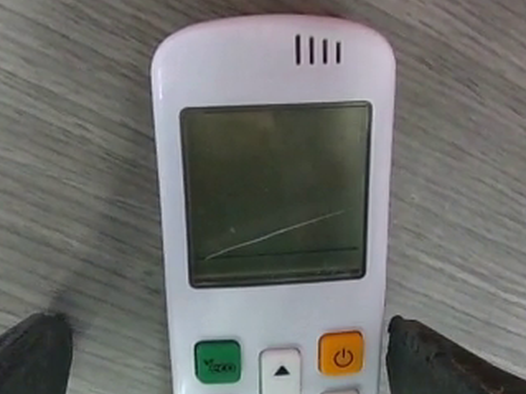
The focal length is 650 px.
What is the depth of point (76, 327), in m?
0.152
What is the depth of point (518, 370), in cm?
17.1
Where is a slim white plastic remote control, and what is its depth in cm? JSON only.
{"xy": [271, 104], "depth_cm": 11.9}
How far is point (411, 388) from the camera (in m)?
0.128
